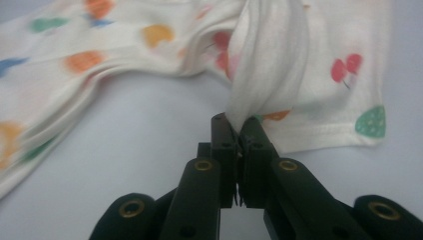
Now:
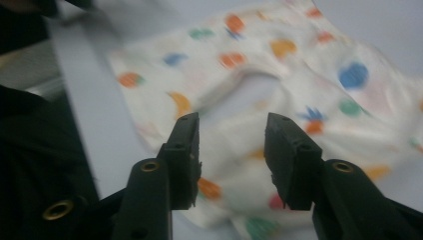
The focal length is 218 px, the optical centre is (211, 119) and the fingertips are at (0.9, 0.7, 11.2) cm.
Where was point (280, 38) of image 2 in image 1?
[157, 24]
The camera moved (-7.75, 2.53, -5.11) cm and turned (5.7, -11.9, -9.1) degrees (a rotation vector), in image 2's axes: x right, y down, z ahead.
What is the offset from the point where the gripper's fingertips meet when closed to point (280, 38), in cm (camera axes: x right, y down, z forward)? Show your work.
Same point in image 1: (157, 24)
Lens distortion: small
Corrected for the turn = (157, 24) rotated by (-5.7, 11.9, 9.1) degrees = (217, 47)
Parallax in x = 217 - 280 = -63 px
Pixels from centre = 217 - 211 = 6 px
Depth = (focal length * move right - pixels from centre * move ahead) / parallax = (218 * (-7.75) - 6 * (-5.11)) / (-63) = (-1689.5 - (-30.66)) / (-63) = -1658.84 / (-63) = 26.3 cm
Right of the camera ≈ 8.5 cm
Down from the camera ≈ -9.9 cm
Offset = (right, down, depth) - fingertips = (8.5, -9.9, 26.3) - (0.9, 0.7, 11.2) = (7.6, -10.6, 15.1) cm
If I closed now, would that point be between the fingertips? no
